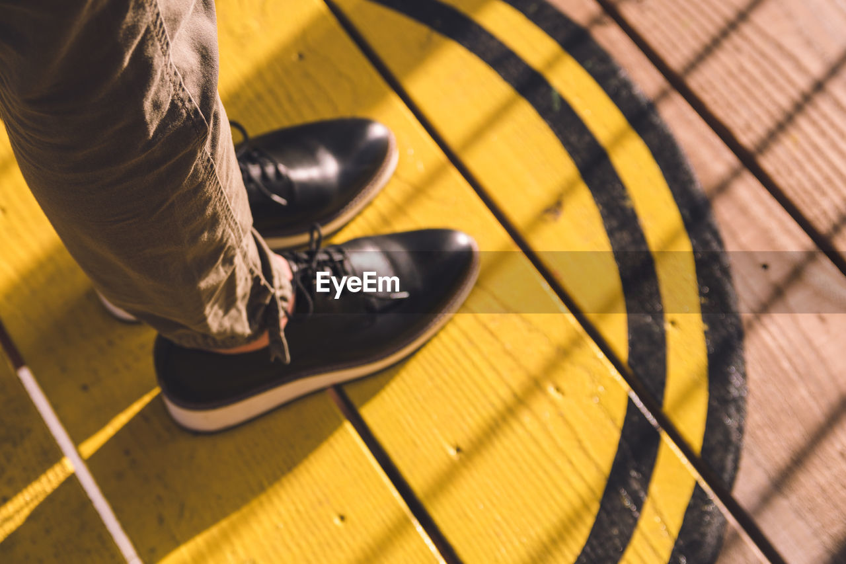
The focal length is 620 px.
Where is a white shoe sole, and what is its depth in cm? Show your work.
Location: (311, 383)
Edge pixels: (187, 428), (476, 276)
Span in pixels = sqrt((476 - 187)^2 + (428 - 276)^2) = 327 px
True span ≈ 27.1 cm
Depth = focal length * true span / span in pixels = 620 * 27.1 / 327 = 51.4 cm
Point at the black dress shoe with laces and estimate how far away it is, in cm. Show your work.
Location: (328, 326)
Edge pixels: (168, 410), (476, 247)
Span in pixels = sqrt((476 - 168)^2 + (410 - 247)^2) = 348 px
True span ≈ 28.4 cm
Depth = focal length * true span / span in pixels = 620 * 28.4 / 348 = 50.6 cm
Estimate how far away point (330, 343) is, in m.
0.499
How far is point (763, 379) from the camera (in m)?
0.556
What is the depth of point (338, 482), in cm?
51.6
